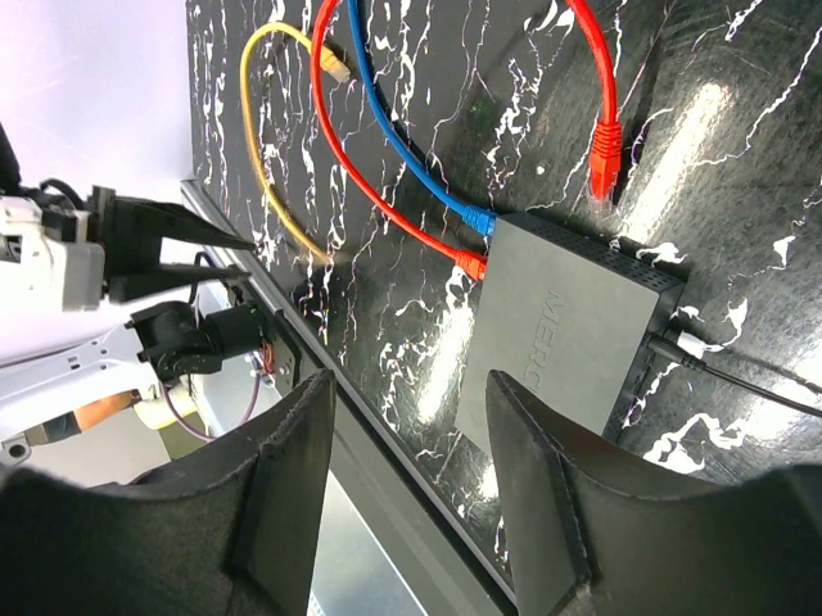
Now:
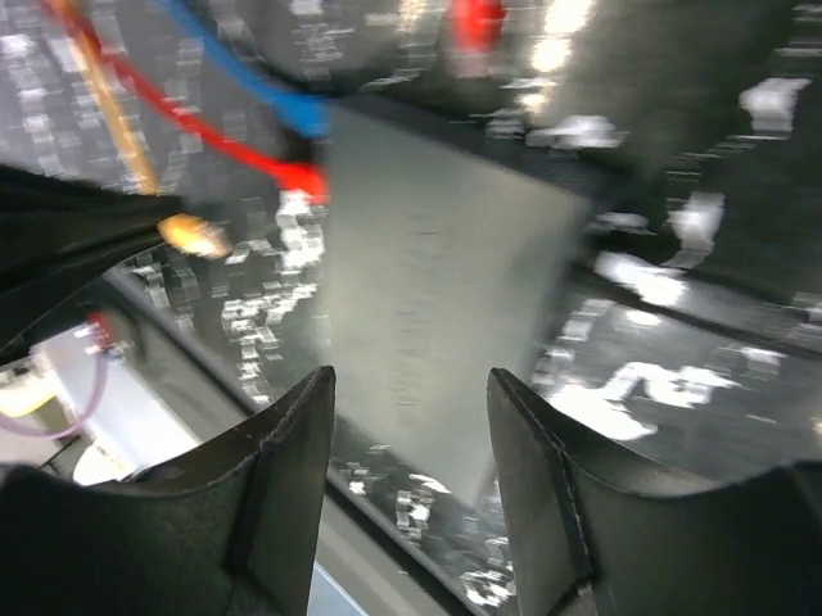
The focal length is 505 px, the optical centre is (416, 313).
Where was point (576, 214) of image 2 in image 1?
[649, 301]
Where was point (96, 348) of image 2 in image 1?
[260, 372]
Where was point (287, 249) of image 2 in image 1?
[448, 309]
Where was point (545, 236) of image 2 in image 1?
[629, 313]
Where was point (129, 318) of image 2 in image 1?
[293, 351]
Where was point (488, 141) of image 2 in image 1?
[602, 251]
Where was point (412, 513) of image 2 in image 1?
hidden
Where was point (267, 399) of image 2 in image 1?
[399, 427]
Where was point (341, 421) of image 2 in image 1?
[458, 449]
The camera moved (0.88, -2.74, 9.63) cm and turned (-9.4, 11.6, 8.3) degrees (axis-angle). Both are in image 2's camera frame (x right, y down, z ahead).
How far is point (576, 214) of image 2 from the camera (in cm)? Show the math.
Same point in image 1: (649, 301)
Lens distortion: small
With the camera's turn undone = (649, 301) rotated by (9.4, -11.6, -8.3) degrees = (528, 196)
Shift in x = 528 − 576 = -48 px
Pixels from centre = 528 − 416 = 112 px
Depth = (focal length × move right − pixels from centre × move ahead) ÷ shift = (505 × 0.88 − 112 × 9.63) ÷ (-48) = (444.4 − 1078.56) ÷ (-48) = -634.16 ÷ (-48) = 13.2 cm
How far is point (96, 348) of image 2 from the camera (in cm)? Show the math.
Same point in image 1: (260, 372)
Lens distortion: small
With the camera's turn undone = (260, 372) rotated by (9.4, -11.6, -8.3) degrees = (146, 322)
Shift in x = 146 − 96 = 50 px
Pixels from centre = 146 − 416 = -270 px
Depth = (focal length × move right − pixels from centre × move ahead) ÷ shift = (505 × 0.88 − (-270) × 9.63) ÷ 50 = (444.4 − (-2600.1)) ÷ 50 = 3044.5 ÷ 50 = 60.9 cm
